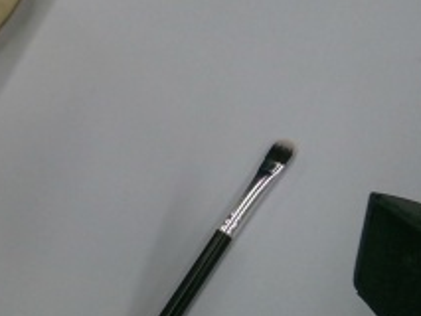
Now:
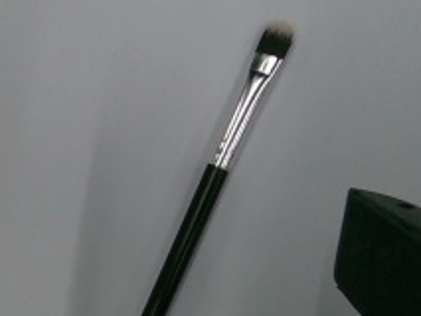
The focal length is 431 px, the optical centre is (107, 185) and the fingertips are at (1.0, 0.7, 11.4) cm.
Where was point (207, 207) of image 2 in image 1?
[211, 262]
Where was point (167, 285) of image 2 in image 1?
out of view
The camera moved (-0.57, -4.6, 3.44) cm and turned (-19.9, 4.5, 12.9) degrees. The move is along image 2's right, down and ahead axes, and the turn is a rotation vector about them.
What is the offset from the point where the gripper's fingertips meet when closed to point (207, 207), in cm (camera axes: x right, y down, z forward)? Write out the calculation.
In image 1: (211, 262)
Lens distortion: small
Corrected for the turn = (211, 262) rotated by (19.9, -4.5, -12.9) degrees = (174, 91)
Disparity in y = 91 - 207 = -116 px
Pixels from centre = 91 - 185 = -94 px
Depth = (focal length * move down - pixels from centre * move ahead) / disparity = (431 * (-4.6) - (-94) * 3.44) / (-116) = (-1982.6 - (-323.36)) / (-116) = -1659.24 / (-116) = 14.3 cm
Right of the camera = (x - centre x) * depth / focal length = (207 - 107) * 14.3 / 431 = 3.3 cm
Down from the camera = (y - centre y) * depth / focal length = (207 - 185) * 14.3 / 431 = 0.7 cm
From the fingertips = (right, down, depth) - fingertips = (3.3, 0.7, 14.3) - (1.0, 0.7, 11.4) = (2.3, 0.0, 2.9) cm
Between the fingers? no
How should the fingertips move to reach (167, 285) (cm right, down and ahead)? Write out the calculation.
In image 1: out of view, so can't triangulate
Depth ~ 14.7 cm
Right of the camera = (x - centre x) * depth / focal length = (167 - 107) * 14.7 / 431 = 2.0 cm
Down from the camera = (y - centre y) * depth / focal length = (285 - 185) * 14.7 / 431 = 3.4 cm
From the fingertips = (right, down, depth) - fingertips = (2.0, 3.4, 14.7) - (1.0, 0.7, 11.4) = (1.0, 2.7, 3.3) cm
Between the fingers? no
